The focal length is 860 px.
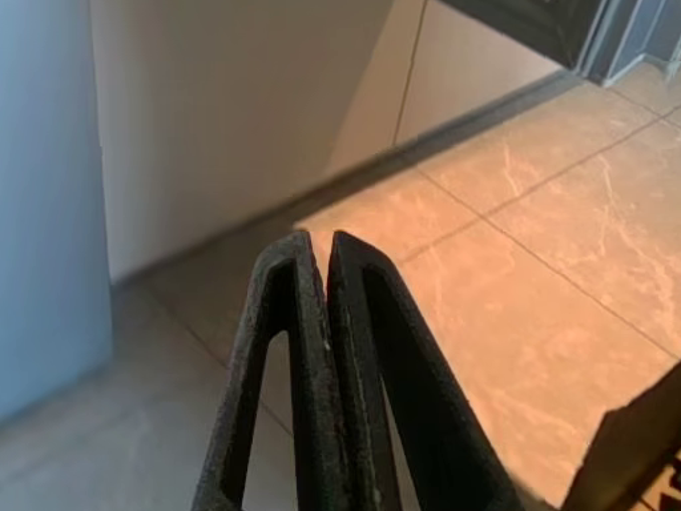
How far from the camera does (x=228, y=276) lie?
4.556 ft

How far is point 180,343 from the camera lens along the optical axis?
4.202 ft

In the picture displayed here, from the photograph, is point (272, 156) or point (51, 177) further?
point (272, 156)

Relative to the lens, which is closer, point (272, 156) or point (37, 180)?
point (37, 180)

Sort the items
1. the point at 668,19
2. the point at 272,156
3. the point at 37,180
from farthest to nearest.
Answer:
the point at 272,156
the point at 37,180
the point at 668,19

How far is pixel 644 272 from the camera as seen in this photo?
1.574 m

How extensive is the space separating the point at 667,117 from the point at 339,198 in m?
0.805

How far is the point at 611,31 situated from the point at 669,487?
94.6 cm

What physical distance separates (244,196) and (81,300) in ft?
1.118

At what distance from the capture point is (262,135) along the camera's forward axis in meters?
1.289

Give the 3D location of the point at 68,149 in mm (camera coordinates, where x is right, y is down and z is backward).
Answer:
(-304, -117, -935)

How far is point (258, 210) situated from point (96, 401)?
404 mm

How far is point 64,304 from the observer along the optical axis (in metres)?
1.073

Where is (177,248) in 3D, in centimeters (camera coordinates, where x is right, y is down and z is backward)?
(-25.2, -1.1, -129.7)

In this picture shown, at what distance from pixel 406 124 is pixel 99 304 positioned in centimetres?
68.3

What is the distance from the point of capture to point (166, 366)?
124.9 cm

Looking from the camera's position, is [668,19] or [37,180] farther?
[37,180]

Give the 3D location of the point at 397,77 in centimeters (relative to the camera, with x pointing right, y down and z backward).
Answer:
(8.6, -29.1, -145.5)

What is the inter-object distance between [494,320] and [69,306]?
27.15 inches

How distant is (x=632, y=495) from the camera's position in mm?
1174

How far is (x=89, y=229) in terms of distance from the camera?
40.56 inches

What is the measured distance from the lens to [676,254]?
1.623 metres

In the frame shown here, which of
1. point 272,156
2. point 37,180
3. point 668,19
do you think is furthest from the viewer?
point 272,156
